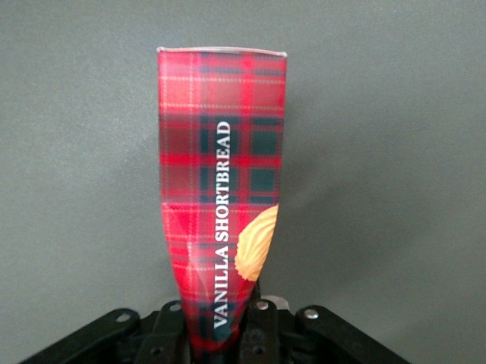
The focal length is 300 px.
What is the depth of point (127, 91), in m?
0.18
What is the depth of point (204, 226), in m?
0.10
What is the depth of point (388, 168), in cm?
20.9
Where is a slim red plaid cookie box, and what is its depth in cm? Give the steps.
Location: (222, 95)
Edge pixels: (161, 205), (276, 205)
Apparent size = 276 - 161 = 115 px
Physical size: about 3.7 cm
Depth = focal length * physical size / apparent size = 300 * 3.7 / 115 = 9.7 cm
